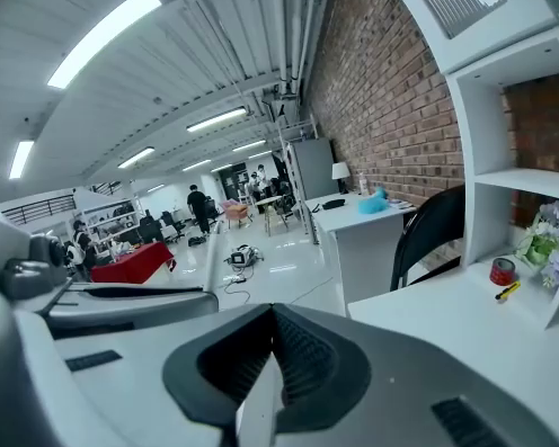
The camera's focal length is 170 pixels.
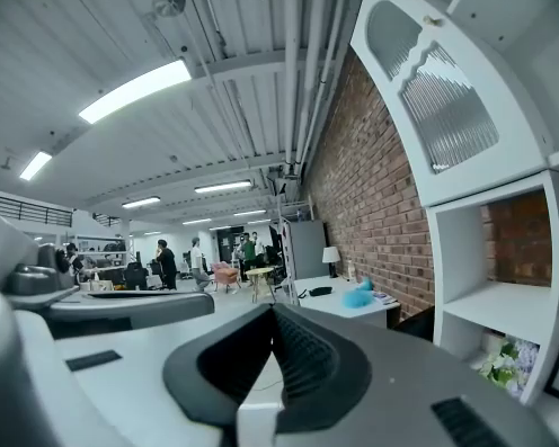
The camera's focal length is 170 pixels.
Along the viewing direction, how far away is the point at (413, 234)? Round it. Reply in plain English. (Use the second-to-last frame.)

Somewhere near 0.4 m.

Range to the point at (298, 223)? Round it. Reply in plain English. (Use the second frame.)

2.4 m, roughly.

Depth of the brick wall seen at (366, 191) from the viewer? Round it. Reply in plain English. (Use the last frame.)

Estimated at 1.2 m.

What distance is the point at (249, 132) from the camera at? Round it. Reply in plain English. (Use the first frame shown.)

About 3.9 m.

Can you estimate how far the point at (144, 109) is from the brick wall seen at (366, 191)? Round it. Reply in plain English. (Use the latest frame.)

The distance is about 2.5 m.

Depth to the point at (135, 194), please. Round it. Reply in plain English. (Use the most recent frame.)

About 3.1 m from the camera.

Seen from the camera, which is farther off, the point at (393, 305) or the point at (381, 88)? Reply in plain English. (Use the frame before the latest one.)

I think the point at (381, 88).

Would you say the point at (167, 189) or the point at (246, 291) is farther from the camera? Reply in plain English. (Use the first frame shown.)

That would be the point at (167, 189).

